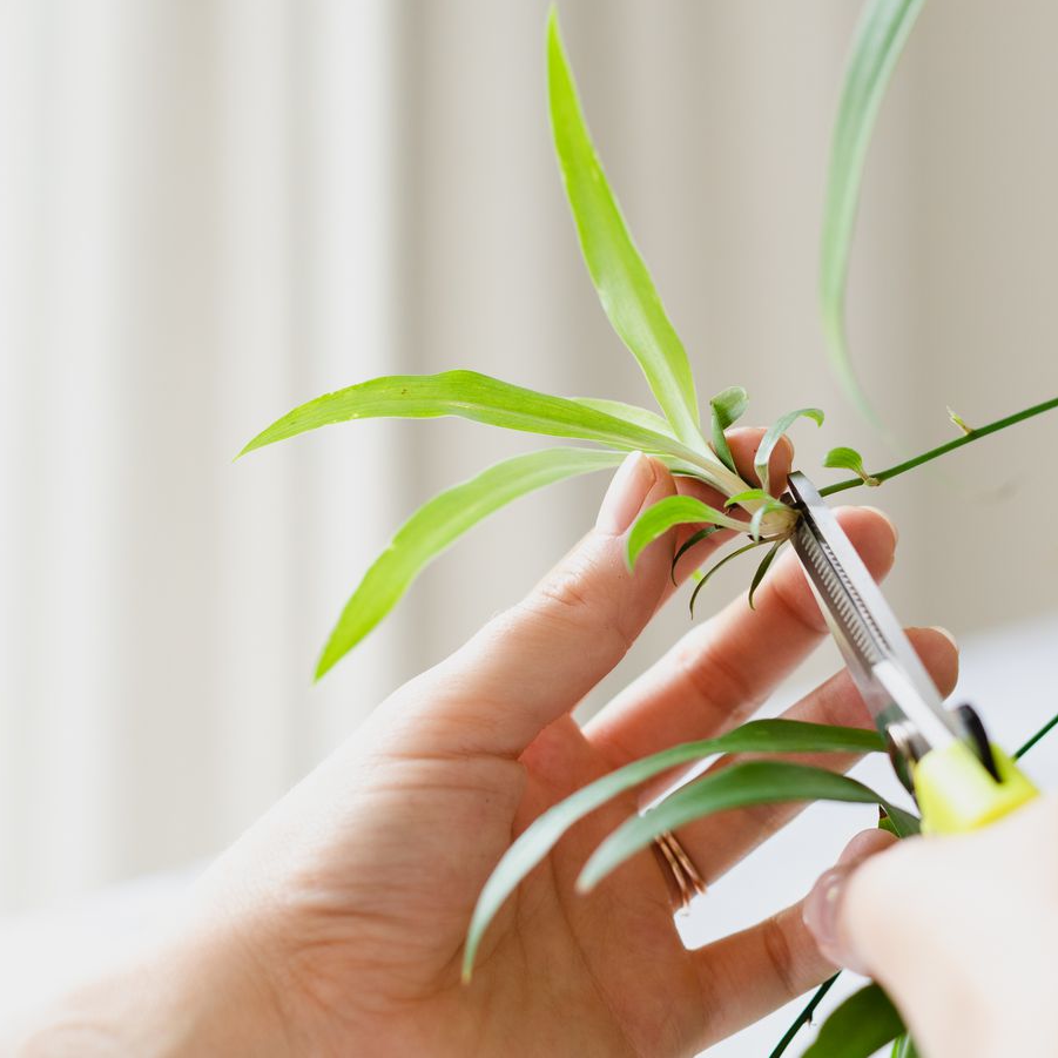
Is the breadth of the green leaf at pixel (466, 405) smaller than 2.3 centimetres?
(A) Yes
(B) No
(A) Yes

Roughly how long would you say the scissors blade at pixel (867, 624) is?
(A) 6.6 centimetres
(B) 4.6 centimetres
(A) 6.6 centimetres

What would the green leaf at pixel (466, 405) measure tip to tip?
(A) 2.4 centimetres
(B) 10.3 centimetres
(C) 21.4 centimetres
(D) 5.0 centimetres
(B) 10.3 centimetres

